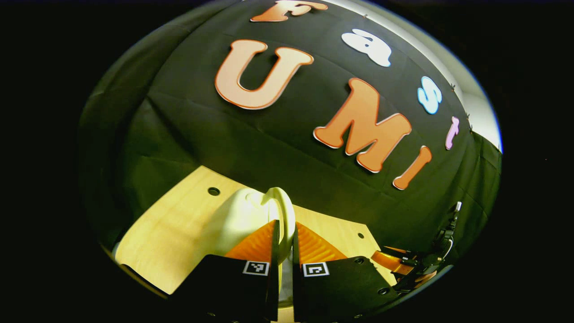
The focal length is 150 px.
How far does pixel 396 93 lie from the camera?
11.14 inches

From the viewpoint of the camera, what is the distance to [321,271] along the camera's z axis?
0.179ft

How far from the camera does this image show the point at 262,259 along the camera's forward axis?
70 mm

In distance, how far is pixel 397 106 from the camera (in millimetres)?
302

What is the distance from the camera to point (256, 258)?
7.0 cm

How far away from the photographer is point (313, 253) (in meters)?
0.078

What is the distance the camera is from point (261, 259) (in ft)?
0.228
